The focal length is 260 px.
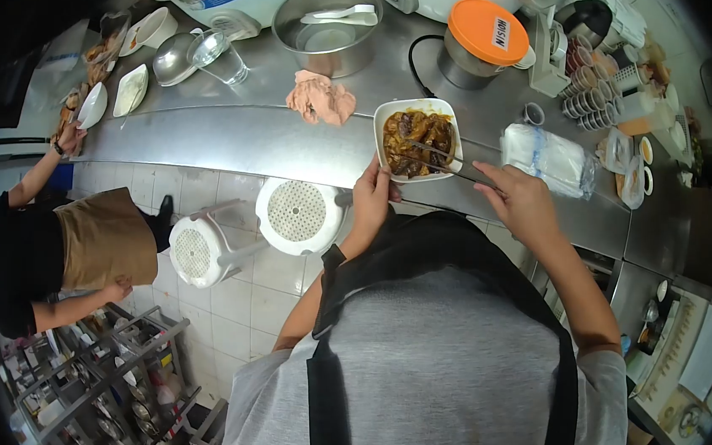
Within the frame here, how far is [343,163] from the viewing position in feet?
1.587

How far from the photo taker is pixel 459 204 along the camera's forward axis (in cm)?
46.3

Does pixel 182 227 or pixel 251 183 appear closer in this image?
pixel 182 227

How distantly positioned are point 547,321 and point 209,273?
1.090 m

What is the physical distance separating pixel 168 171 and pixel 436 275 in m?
1.672

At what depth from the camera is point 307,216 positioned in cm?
88.6

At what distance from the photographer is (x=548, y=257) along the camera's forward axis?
252mm

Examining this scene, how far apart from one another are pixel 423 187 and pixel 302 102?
0.287m

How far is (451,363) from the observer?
0.164 metres

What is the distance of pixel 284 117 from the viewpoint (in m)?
0.479

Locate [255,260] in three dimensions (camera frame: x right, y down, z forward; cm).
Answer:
(-58.6, 21.7, 141.7)

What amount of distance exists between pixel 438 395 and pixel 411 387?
21 mm

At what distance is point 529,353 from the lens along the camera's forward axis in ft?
0.495

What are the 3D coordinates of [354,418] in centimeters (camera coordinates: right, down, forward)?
(-0.2, 13.7, 14.4)

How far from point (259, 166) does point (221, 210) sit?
99.0 cm

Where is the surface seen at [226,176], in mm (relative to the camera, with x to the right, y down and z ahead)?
(-716, -266, 1299)

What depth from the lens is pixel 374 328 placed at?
191 millimetres

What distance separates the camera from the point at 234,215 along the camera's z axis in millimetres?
1336

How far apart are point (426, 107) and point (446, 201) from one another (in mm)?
182
